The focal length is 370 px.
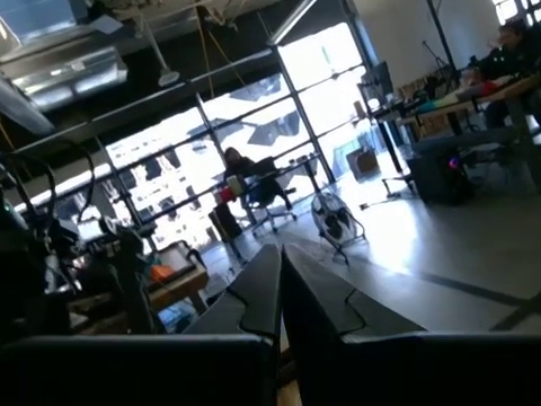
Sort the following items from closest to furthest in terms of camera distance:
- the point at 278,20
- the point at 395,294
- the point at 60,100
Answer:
1. the point at 395,294
2. the point at 60,100
3. the point at 278,20

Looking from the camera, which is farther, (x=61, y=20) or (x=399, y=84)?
(x=399, y=84)

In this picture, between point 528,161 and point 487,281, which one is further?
point 528,161

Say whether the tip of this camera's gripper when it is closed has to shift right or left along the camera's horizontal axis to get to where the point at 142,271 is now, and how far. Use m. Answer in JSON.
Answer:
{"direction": "left", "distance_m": 0.262}

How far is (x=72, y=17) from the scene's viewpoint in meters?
2.604

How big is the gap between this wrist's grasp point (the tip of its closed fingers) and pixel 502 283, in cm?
239.8

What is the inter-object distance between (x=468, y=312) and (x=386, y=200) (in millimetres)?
2497

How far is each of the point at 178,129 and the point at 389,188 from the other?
2805 mm

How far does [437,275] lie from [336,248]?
3.730ft

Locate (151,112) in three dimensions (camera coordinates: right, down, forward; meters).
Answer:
(-1.569, -1.192, 4.722)

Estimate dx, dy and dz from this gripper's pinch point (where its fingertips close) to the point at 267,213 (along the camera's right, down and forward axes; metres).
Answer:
(-0.053, 0.124, 4.807)

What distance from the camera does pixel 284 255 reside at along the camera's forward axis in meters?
0.096

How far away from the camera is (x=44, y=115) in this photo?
417.8cm

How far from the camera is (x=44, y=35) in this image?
2.632 meters

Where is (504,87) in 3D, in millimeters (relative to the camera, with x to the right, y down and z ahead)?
(1793, -888, 2885)

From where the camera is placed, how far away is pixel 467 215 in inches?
120.58

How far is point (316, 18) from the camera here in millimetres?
5063

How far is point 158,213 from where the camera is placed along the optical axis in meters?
4.789

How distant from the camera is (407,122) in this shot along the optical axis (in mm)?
3782

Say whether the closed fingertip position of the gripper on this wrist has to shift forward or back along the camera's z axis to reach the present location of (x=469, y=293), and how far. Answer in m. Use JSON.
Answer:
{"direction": "forward", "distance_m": 2.024}

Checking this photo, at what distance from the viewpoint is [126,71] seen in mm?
4397

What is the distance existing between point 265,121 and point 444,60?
93.15 inches

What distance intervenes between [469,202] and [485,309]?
1.577 meters

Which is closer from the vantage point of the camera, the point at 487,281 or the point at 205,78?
the point at 487,281

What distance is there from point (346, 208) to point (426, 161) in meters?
0.845

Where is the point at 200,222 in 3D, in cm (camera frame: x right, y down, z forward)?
(-95.8, 26.5, 490.8)

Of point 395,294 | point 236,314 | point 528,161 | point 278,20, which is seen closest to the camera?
point 236,314
